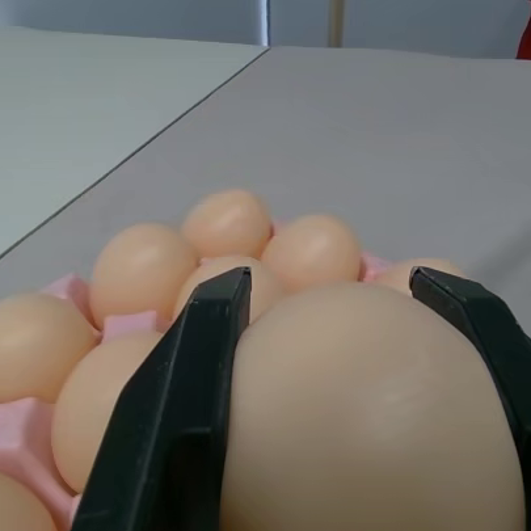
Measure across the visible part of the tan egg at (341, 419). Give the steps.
True size ≈ 3.5 cm
Opposite edges: (230, 419), (506, 419)
Apparent size = 506 − 230 = 276 px
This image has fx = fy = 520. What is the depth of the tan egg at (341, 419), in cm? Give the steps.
Distance = focal length × true size ÷ apparent size = 520 × 3.5 ÷ 276 = 6.6 cm
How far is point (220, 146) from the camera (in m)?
0.382
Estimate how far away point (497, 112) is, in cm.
43.1
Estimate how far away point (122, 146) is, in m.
0.383
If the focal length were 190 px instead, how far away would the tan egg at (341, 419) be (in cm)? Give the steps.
Distance = focal length × true size ÷ apparent size = 190 × 3.5 ÷ 276 = 2.4 cm
